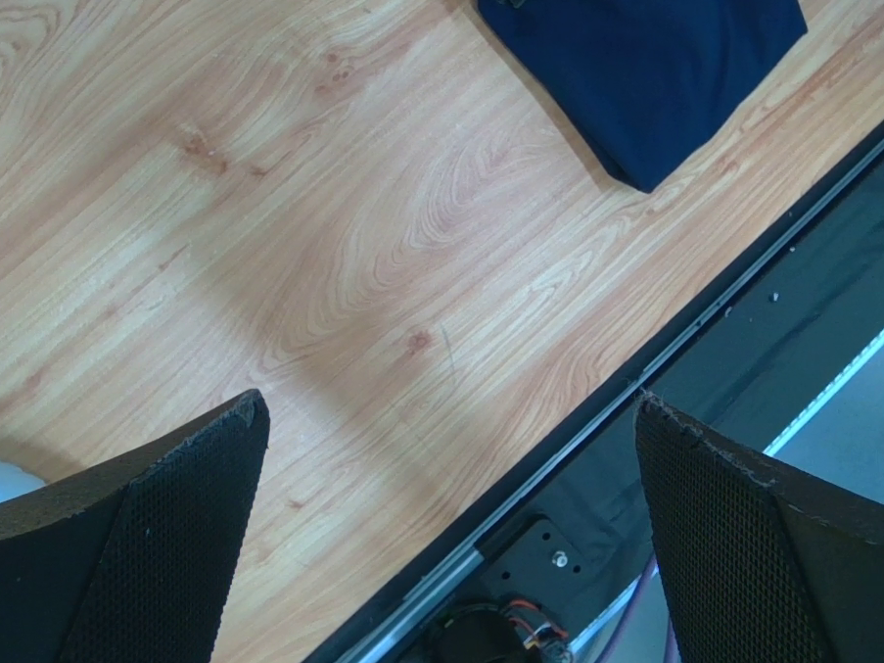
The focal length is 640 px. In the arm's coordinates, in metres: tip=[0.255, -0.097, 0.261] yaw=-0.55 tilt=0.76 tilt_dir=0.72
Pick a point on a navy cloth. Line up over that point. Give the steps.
Navy cloth: pixel (650, 45)
Spot straight below the gripper: (339, 297)
Offset right in the picture: about 0.203 m
Offset up in the picture: about 0.163 m
Picture right, in the arm's axes = (cos(yaw), sin(yaw)) = (cos(-0.55), sin(-0.55)) = (0.853, -0.523)
Picture up, in the arm's axes = (-sin(yaw), cos(yaw)) = (0.523, 0.853)
Move = offset right * picture right + offset up * picture up = 0.203 * (0.853, -0.523) + 0.163 * (0.523, 0.853) = (0.258, 0.033) m
Target = tip + move = (0.255, -0.097) + (0.258, 0.033) = (0.513, -0.064) m
Distance to move = sqrt(0.258^2 + 0.033^2) = 0.260 m
Lined up already (within 0.02 m)? 0.260 >= 0.02, so no
